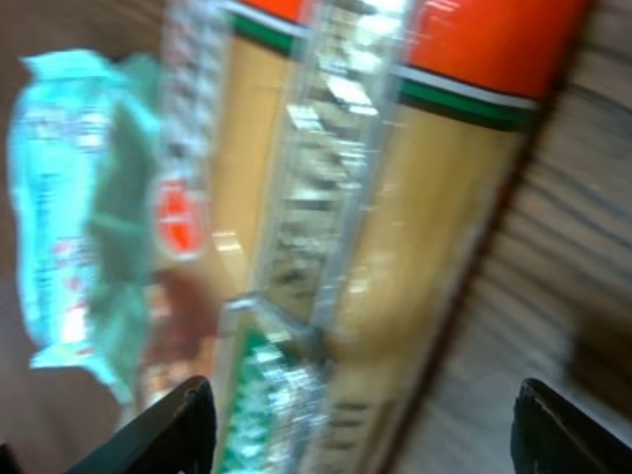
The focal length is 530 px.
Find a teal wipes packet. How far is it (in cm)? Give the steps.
Pixel: (84, 122)
Edges: (74, 366), (86, 50)
Apparent span = √((86 - 74)² + (366 - 50)²) = 316 px
Physical span ≈ 10.8 cm
Depth = focal length · physical span / apparent span = 530 · 10.8 / 316 = 18.1 cm
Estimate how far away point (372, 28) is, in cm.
7.8
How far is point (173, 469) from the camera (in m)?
0.076
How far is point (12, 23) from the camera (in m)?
0.266
